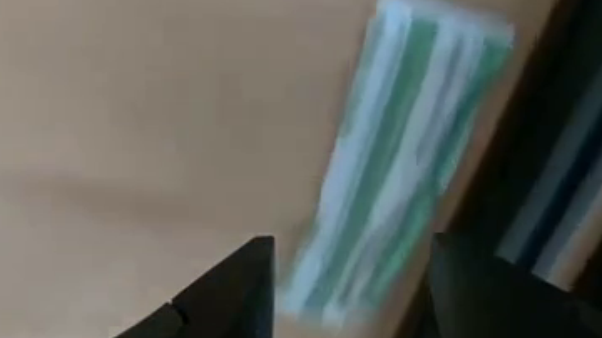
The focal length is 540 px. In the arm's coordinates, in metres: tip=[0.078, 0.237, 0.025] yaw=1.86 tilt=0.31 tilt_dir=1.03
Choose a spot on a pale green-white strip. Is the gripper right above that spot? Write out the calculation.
Pale green-white strip: at (405, 149)
Where the gripper would land: (321, 180)
Offset right in the image ≈ 0.021 m
Offset up in the image ≈ 0.006 m
Image right, in the arm's axes = (cos(yaw), sin(yaw)) = (cos(1.86), sin(1.86)) = (-0.285, 0.958)
Image up, in the arm's axes = (-sin(yaw), cos(yaw)) = (-0.958, -0.285)
Move = offset right × image right + offset up × image up = 0.021 × (-0.285, 0.958) + 0.006 × (-0.958, -0.285) = (-0.012, 0.018) m
Target = tip + move = (0.078, 0.237) + (-0.012, 0.018) = (0.066, 0.255) m
Length of the move = √((-0.012)² + 0.018²) = 0.022 m
Lined up (within 0.02 m)? 0.022 ≥ 0.02, so no
